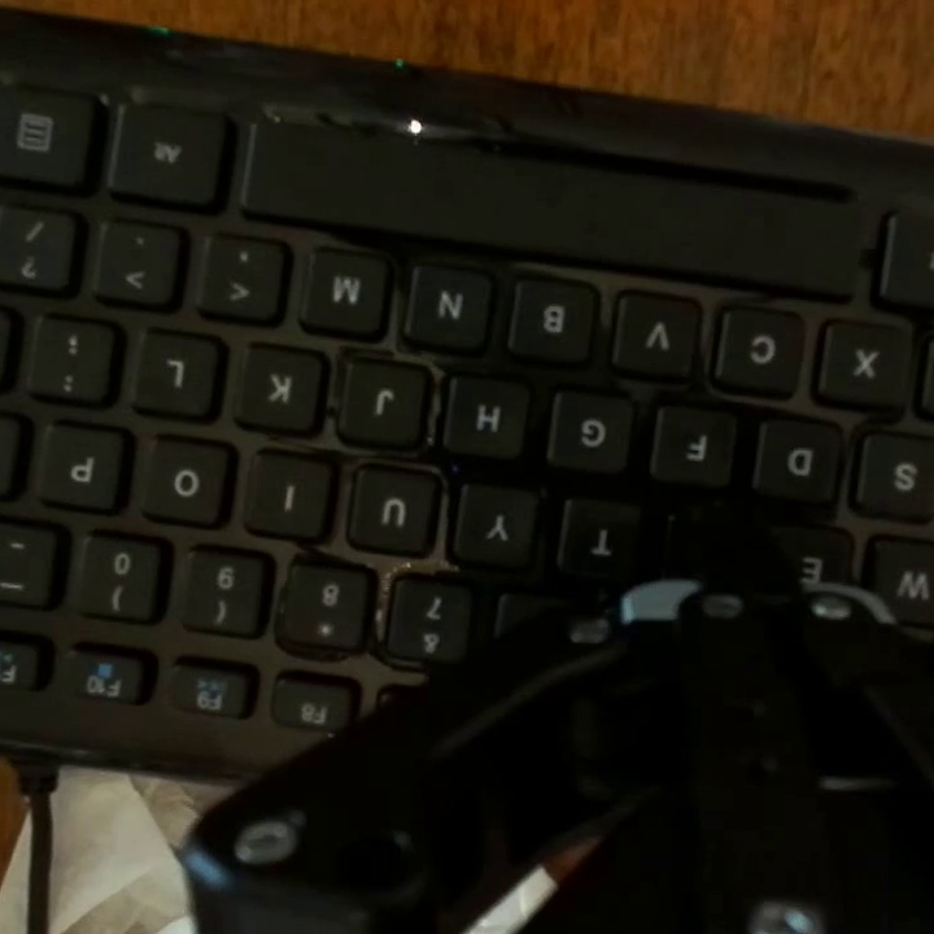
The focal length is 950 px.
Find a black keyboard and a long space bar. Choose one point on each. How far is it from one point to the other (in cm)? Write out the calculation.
Black keyboard: pixel (256, 354), depth ≈ 17.1 cm
Long space bar: pixel (331, 177), depth ≈ 17.1 cm
Gap across the image ≈ 3.5 cm
Depth gap = 17.1 − 17.1 = 0.0 cm
Total distance = √(gap across the image² + depth gap²) = √(3.5² + 0.0²) = 3.5 cm
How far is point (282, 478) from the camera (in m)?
0.172
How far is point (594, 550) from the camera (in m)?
0.172
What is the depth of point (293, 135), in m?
0.171
